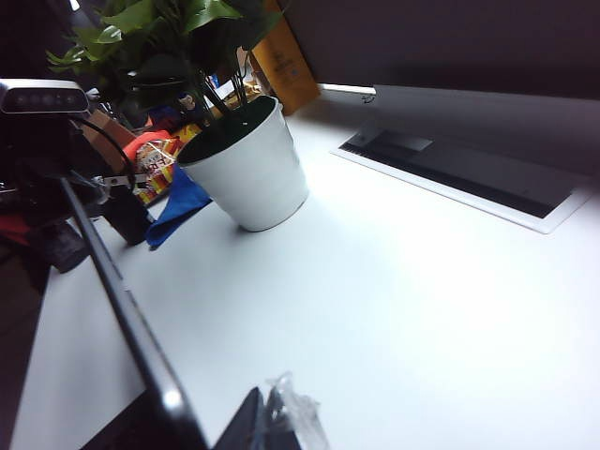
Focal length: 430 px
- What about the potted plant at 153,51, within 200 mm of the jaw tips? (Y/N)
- N
